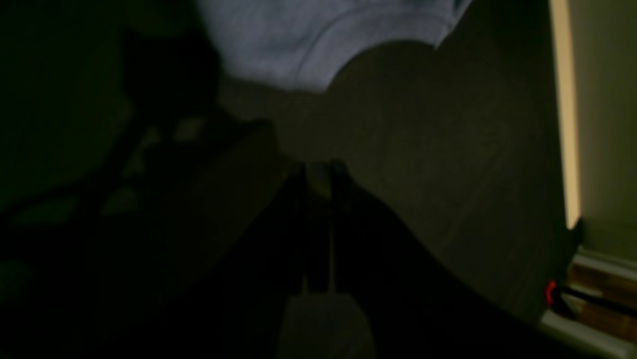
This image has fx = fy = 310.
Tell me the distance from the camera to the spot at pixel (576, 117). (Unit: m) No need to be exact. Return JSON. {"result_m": 0.52}
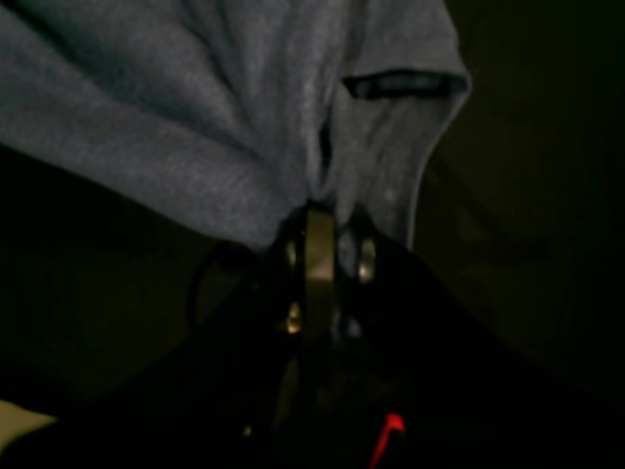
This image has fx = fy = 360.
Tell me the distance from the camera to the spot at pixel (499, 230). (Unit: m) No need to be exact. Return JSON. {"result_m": 0.22}
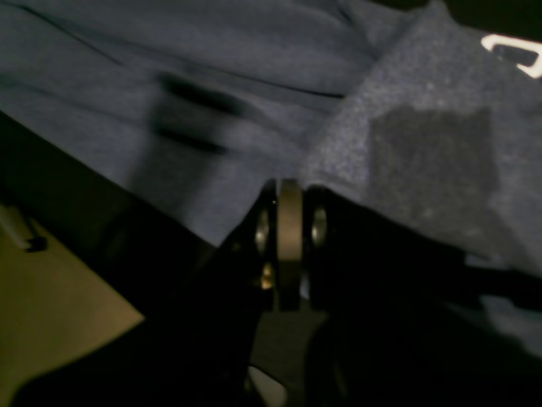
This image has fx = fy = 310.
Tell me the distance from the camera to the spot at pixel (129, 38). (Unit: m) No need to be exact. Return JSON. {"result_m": 0.24}
